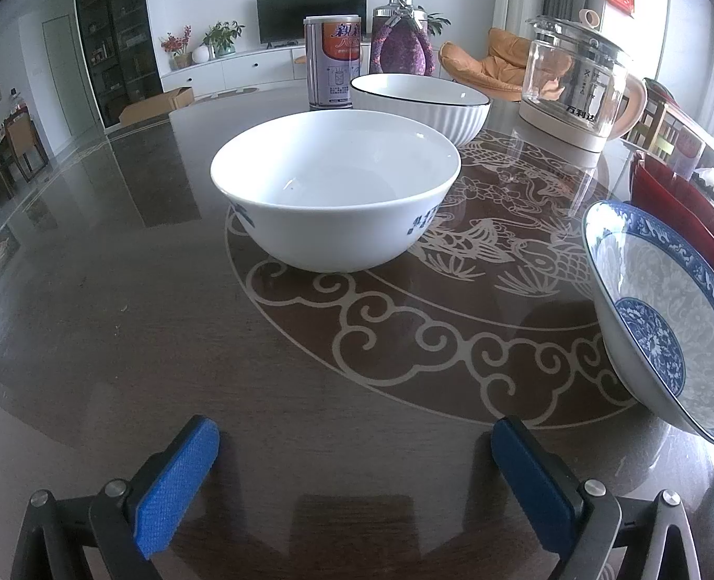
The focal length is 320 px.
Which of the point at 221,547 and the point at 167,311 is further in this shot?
the point at 167,311

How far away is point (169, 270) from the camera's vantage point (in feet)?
0.543

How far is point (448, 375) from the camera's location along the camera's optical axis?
124mm

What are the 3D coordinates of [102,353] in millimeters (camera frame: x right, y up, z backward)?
(-134, -29, -128)

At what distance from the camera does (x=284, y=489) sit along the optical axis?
0.094 metres

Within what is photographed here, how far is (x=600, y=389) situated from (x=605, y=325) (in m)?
0.041

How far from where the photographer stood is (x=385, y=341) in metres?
0.135

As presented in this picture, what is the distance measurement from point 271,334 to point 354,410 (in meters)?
0.050

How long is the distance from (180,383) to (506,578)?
15.3cm

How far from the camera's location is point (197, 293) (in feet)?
0.504

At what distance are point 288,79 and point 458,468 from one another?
111.46 inches

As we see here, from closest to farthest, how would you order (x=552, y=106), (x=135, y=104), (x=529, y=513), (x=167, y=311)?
(x=529, y=513) → (x=167, y=311) → (x=552, y=106) → (x=135, y=104)

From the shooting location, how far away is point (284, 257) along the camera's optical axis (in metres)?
0.136

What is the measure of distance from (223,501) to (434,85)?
1.114 feet

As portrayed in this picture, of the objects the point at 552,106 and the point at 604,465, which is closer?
the point at 604,465

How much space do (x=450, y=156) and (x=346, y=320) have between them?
0.299ft

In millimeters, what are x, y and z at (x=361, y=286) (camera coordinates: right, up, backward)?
(2, 2, -156)

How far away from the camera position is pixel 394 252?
0.451ft

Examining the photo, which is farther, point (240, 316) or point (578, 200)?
point (578, 200)

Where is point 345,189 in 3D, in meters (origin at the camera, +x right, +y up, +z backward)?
(-0.006, 0.055, -0.171)

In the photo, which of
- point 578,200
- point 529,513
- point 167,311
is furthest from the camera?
point 578,200

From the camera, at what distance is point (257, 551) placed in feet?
0.256

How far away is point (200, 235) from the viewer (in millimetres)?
185
